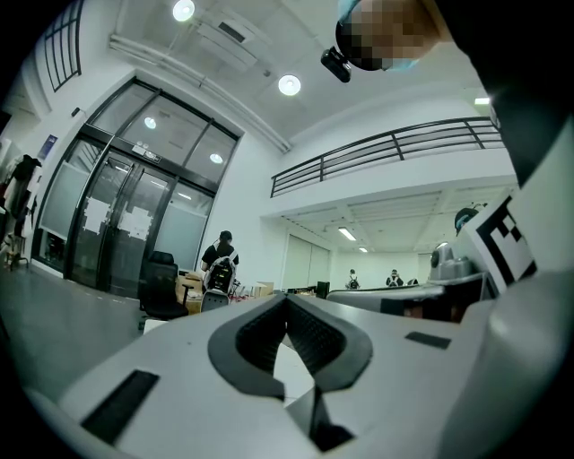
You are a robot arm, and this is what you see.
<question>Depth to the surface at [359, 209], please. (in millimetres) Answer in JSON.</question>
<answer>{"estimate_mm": 2779}</answer>
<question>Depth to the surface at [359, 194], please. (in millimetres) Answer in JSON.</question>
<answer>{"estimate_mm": 1934}</answer>
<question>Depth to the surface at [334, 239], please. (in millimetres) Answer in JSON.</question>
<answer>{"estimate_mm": 5507}</answer>
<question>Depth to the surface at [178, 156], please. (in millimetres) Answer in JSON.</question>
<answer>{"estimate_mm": 2264}</answer>
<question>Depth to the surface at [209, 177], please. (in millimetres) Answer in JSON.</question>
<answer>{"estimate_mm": 2826}</answer>
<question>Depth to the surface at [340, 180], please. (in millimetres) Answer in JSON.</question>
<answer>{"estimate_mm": 2205}</answer>
